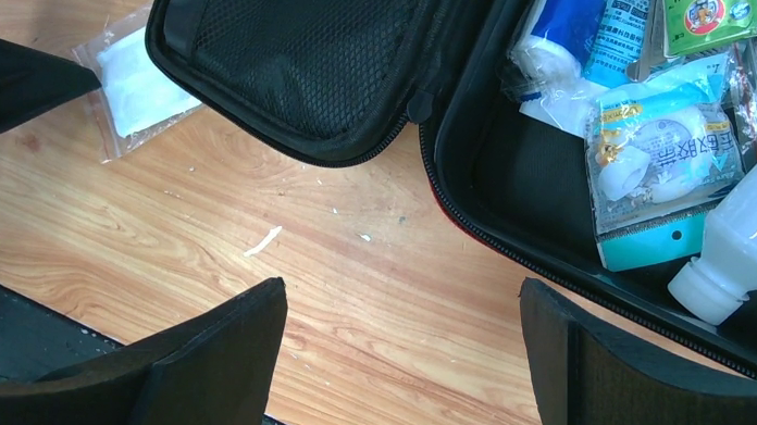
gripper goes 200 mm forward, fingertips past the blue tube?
yep
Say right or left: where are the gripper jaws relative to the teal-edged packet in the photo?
left
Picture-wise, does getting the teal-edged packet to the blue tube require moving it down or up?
up
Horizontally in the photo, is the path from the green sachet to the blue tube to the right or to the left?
left
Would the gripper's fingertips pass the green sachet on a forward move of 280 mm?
yep
